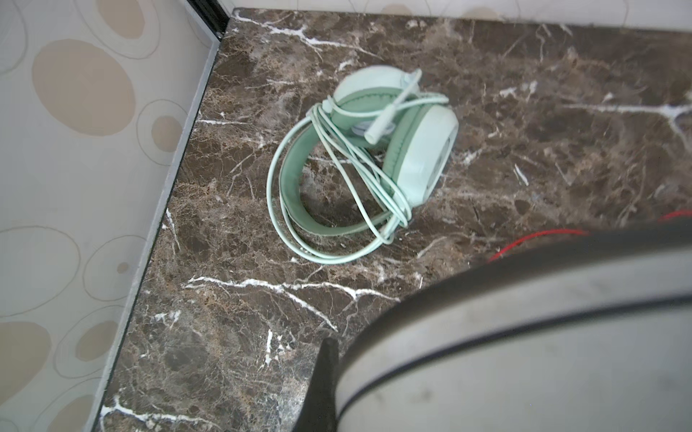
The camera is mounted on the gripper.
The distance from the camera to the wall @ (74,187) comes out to 0.32 meters.
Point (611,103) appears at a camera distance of 0.28 meters.
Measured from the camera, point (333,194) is 0.33 meters away.
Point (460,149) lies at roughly 0.30 meters from the camera.
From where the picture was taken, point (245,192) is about 0.36 meters away.
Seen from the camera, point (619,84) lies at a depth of 0.28 meters.
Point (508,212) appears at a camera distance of 0.28 meters.
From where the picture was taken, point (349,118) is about 0.25 meters away.
